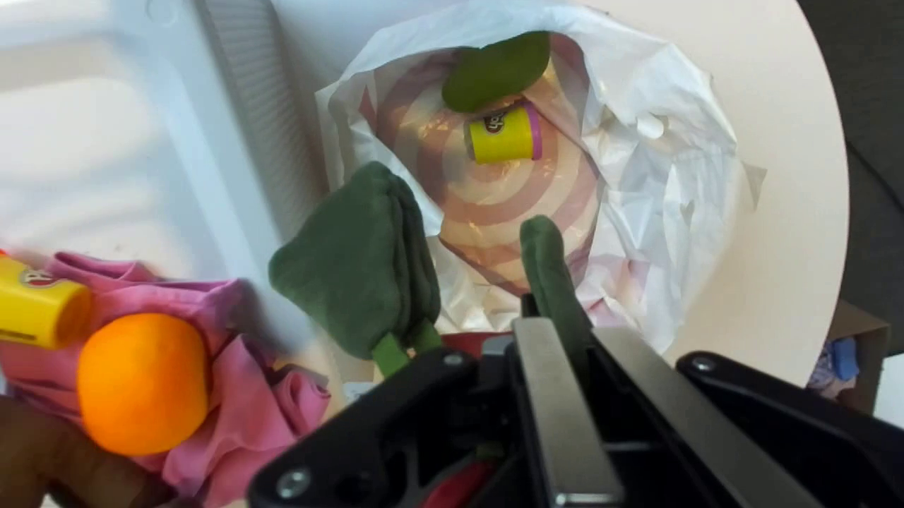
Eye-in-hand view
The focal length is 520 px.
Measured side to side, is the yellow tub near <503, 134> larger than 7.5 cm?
no
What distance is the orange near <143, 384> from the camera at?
roughly 26.0 cm
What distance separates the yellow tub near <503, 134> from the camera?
roughly 42.3 cm
